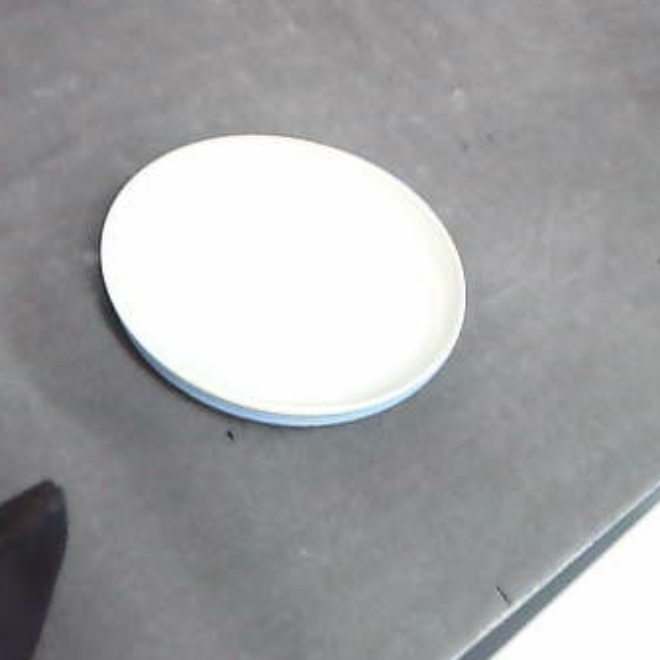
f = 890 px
gripper has to go right for the blue plate at (219,397)? no
Would the gripper have to move left or right to meet the white plate at (283,274)? Left, judging by the image.
940 mm forward along the gripper axis — would that still leave it short of the white plate at (283,274)? no
